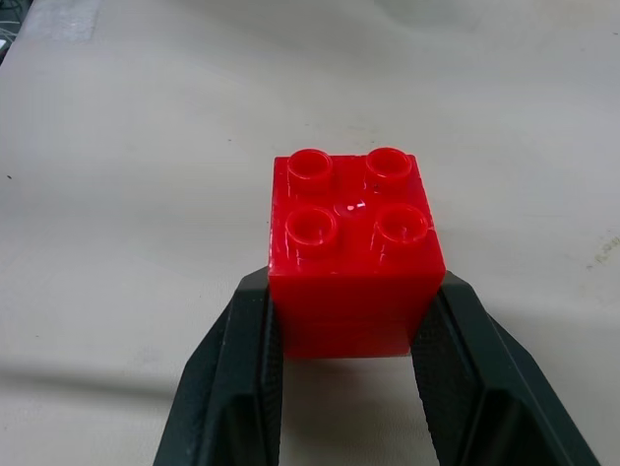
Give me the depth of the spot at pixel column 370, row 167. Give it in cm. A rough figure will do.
8 cm
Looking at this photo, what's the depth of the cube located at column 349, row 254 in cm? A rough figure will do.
7 cm
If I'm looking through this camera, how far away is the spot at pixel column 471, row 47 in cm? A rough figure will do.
16 cm
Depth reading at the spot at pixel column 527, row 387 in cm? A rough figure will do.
6 cm
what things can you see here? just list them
a toy brick, two gripper fingers, a pale surface
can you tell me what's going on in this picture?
a gripper with two dark fingers is holding a red toy brick with four studs above a whitish surface.
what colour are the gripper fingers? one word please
black
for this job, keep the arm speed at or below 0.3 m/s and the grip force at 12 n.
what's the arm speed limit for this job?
0.3 m/s
